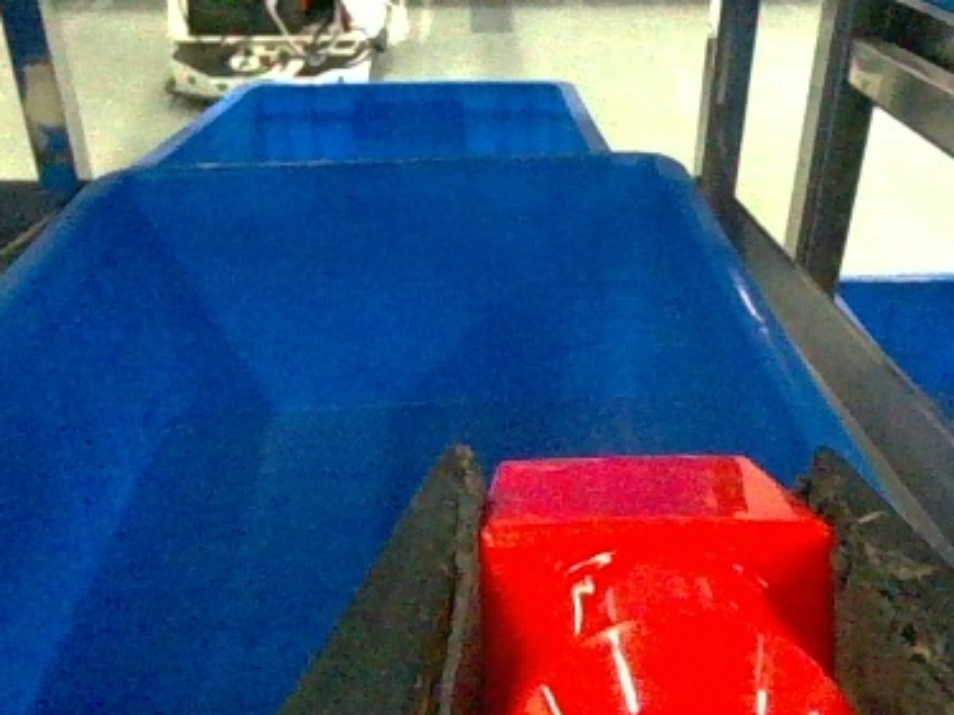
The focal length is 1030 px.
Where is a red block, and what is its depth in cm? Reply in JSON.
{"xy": [662, 690], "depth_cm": 7.0}
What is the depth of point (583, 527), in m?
0.084
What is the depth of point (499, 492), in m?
0.093
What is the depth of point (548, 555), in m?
0.083
